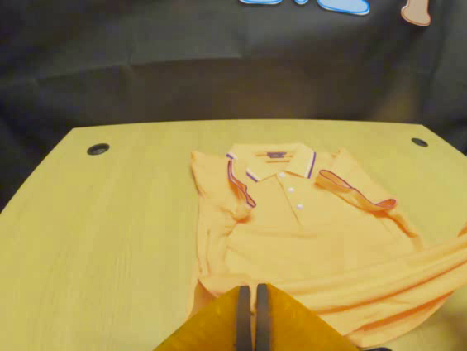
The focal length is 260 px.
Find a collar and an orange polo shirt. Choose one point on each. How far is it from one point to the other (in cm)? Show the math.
Collar: pixel (289, 158), depth ≈ 55.4 cm
Orange polo shirt: pixel (304, 230), depth ≈ 37.0 cm
Offset in the image plane ≈ 12.9 cm
Depth offset = 55.4 - 37.0 = 18.4 cm
Distance = √(offset in the image plane² + depth offset²) = √(12.9² + 18.4²) = 22.5 cm
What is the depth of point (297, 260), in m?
0.322
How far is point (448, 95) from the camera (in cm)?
71.7
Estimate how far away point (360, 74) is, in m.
0.686
